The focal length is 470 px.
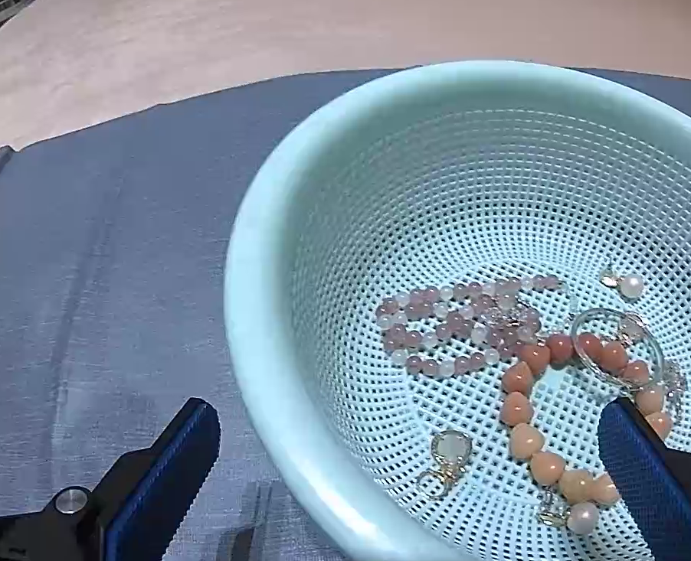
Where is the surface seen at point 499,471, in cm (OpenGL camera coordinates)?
(5.3, -6.8, -15.1)

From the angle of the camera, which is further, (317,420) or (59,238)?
(59,238)

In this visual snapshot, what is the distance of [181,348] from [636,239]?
21.0cm

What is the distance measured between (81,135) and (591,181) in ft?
1.133

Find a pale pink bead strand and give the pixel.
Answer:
(454, 324)

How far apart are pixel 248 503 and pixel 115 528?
0.094 meters

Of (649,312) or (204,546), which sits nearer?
(204,546)

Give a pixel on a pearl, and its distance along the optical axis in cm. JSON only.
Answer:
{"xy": [632, 285], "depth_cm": 18.9}

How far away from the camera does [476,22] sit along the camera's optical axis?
0.391 m

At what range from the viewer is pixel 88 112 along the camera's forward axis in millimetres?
338

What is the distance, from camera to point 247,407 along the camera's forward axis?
104 mm

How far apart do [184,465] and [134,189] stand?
0.698 ft

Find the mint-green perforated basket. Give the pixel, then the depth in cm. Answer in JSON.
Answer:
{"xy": [561, 94], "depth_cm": 17.3}

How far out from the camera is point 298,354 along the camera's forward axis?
0.114 m

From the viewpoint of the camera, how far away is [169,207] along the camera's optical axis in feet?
0.806

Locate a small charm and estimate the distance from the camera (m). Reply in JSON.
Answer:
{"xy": [450, 454], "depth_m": 0.157}

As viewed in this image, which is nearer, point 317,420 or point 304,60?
point 317,420

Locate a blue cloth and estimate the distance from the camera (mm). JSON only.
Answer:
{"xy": [48, 262], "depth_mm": 229}

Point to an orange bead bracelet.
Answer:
[531,431]

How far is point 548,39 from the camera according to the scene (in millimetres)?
368

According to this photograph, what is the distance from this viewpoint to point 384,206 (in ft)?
0.608

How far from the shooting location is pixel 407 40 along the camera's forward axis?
14.29 inches

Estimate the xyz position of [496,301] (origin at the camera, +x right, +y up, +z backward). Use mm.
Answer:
(64, -9, -194)
